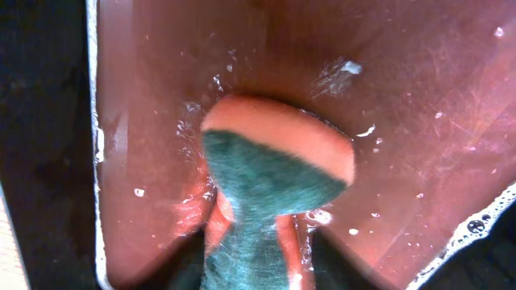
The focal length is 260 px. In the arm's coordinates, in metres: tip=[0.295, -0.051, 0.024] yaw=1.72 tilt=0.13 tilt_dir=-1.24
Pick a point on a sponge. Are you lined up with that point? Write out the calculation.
Sponge: at (280, 159)
Where the gripper would land: (257, 235)
Error right in the picture ≈ 0.007 m
Error up in the picture ≈ 0.033 m
Picture right, in the arm's axes = (cos(yaw), sin(yaw)) = (cos(1.72), sin(1.72)) = (-0.149, 0.989)
Picture up, in the arm's axes = (-sin(yaw), cos(yaw)) = (-0.989, -0.149)
Move = error right × picture right + error up × picture up = 0.007 × (-0.149, 0.989) + 0.033 × (-0.989, -0.149) = (-0.034, 0.002) m
Target = tip + move = (0.295, -0.051) + (-0.034, 0.002) = (0.261, -0.049) m
Distance to move = √((-0.034)² + 0.002²) = 0.034 m
Lined up (within 0.02 m)? 0.034 ≥ 0.02, so no
